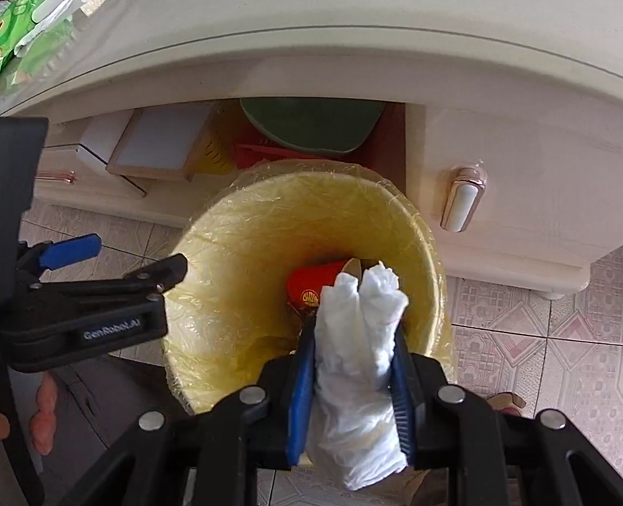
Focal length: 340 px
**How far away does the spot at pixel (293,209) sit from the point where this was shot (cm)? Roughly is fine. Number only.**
34

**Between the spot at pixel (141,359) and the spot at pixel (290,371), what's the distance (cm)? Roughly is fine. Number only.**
68

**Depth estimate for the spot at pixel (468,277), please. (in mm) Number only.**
441

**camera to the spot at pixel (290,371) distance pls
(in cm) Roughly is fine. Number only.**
9

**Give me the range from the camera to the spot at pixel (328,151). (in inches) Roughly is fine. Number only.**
16

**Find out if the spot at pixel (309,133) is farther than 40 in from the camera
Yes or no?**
no

